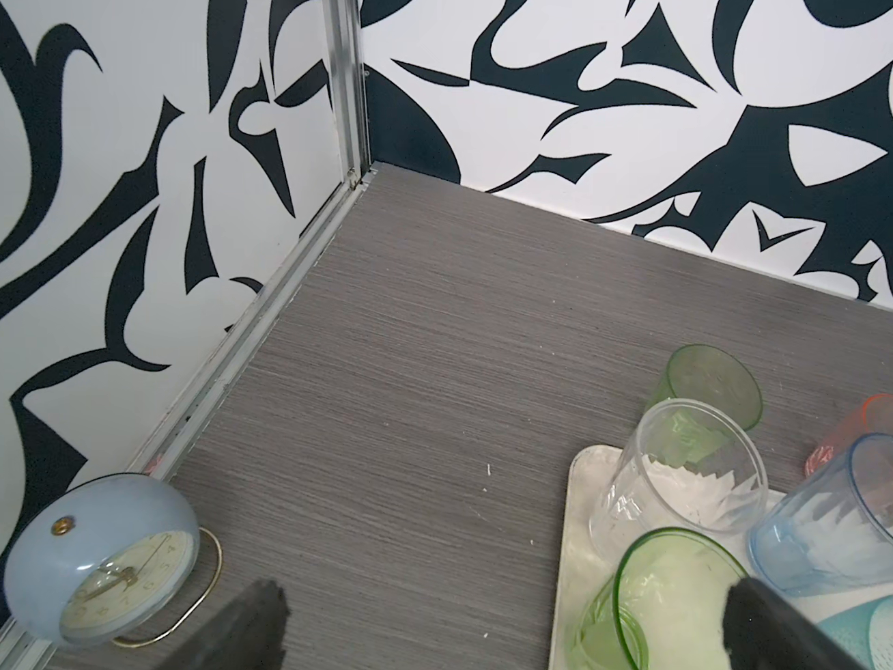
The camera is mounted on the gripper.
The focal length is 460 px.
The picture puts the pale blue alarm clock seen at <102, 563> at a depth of 0.248m.
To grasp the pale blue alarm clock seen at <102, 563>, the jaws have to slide left.
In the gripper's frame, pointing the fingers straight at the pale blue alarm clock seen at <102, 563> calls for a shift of 0.215m to the left and 0.122m down.
